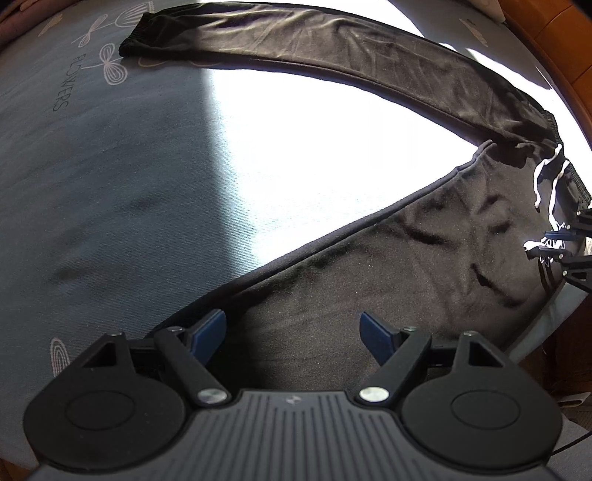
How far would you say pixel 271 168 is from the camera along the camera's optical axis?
0.256 metres

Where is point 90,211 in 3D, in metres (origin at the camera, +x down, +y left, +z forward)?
(-0.036, 0.203, 0.218)

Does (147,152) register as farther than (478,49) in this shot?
No

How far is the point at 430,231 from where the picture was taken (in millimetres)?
261

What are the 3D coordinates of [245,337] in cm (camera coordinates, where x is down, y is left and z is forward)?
(7.2, 3.9, 21.3)

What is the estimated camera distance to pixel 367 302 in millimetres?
236

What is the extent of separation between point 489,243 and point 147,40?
0.542 metres

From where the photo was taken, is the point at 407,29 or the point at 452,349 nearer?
the point at 452,349

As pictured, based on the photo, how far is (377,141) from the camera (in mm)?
285

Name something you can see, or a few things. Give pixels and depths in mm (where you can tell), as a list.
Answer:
- word FLOWERS [65, 86]
- blue-grey bed sheet [93, 185]: 225 mm
- waistband [572, 178]
- cuff [135, 39]: 267 mm

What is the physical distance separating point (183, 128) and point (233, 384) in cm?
25.2

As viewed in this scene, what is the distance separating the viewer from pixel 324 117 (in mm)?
282

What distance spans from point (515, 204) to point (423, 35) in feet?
1.270

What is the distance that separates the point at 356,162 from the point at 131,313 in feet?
0.853

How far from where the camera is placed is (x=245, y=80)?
283 millimetres

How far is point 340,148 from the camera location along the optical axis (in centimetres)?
27.4

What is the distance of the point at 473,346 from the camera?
0.081 meters

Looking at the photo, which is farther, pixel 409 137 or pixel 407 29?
pixel 407 29
